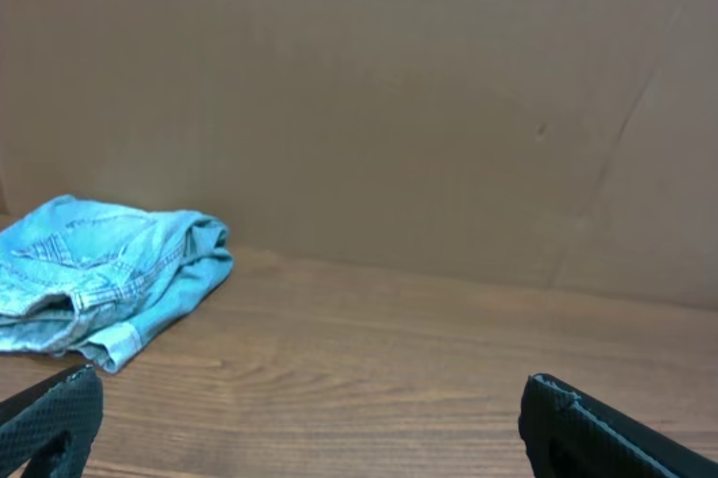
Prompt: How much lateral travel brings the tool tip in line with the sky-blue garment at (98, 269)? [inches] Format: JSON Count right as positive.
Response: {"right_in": -8.1}

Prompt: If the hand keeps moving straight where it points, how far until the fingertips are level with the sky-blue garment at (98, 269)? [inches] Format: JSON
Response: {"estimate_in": 11.3}

